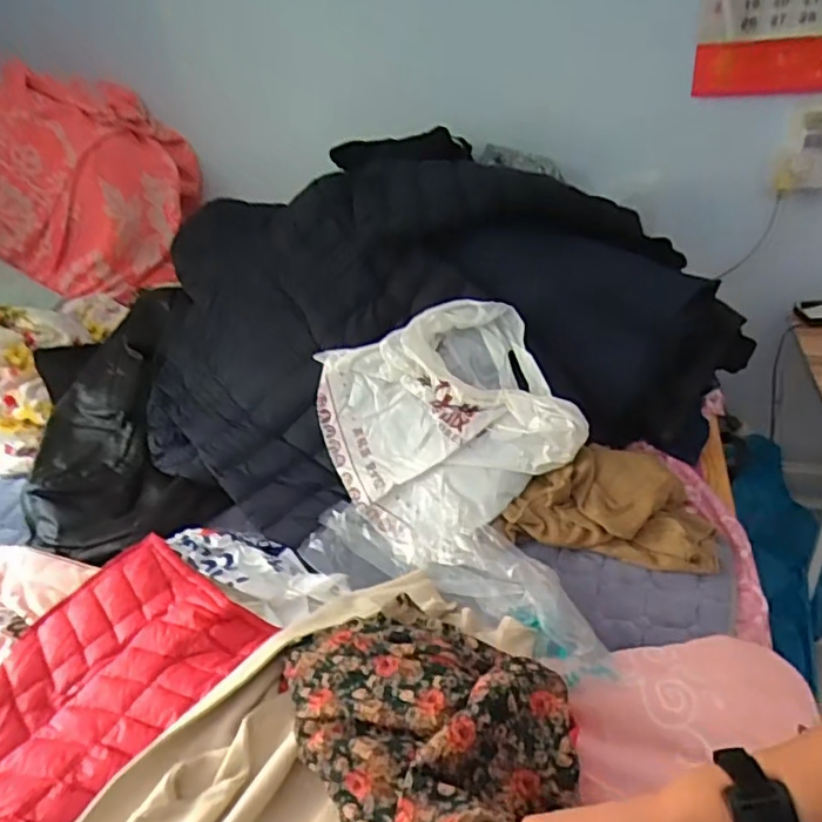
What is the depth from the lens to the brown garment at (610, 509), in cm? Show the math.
Opposite edges: (501, 515), (718, 562)
Actual size across the line of sight ≈ 33.2 cm
Size in the image = √((718 − 501)² + (562 − 515)²) = 222 px
Focal length ≈ 670 px
Depth = focal length × actual size / size in the image = 670 × 33.2 / 222 = 100.2 cm
